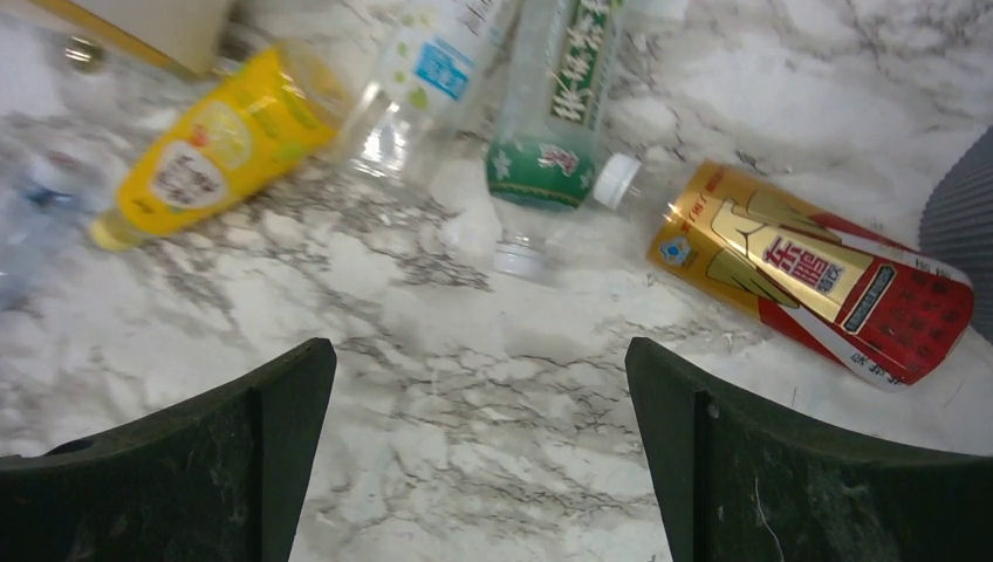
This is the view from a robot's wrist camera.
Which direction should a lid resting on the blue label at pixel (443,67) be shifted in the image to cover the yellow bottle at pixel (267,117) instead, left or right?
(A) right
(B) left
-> B
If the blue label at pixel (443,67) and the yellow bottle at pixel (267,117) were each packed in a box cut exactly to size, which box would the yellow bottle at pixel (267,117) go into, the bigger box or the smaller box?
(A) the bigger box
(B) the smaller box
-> A
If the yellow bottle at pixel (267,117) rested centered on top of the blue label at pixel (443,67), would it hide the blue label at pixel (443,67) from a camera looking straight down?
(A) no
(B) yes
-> B
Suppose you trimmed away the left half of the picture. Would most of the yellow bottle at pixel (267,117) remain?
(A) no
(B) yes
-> A
